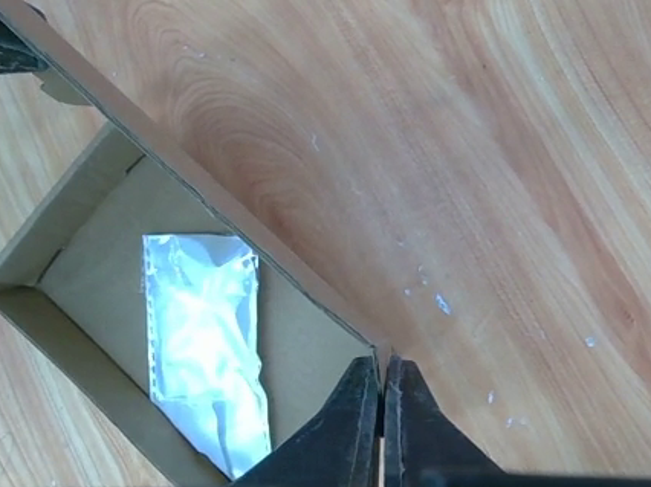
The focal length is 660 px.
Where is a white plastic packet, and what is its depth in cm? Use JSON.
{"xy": [199, 264], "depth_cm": 25.1}
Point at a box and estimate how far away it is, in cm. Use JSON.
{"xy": [64, 275], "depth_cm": 26.5}
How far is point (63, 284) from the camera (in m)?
0.265
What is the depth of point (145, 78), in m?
0.267
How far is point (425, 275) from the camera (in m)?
0.243
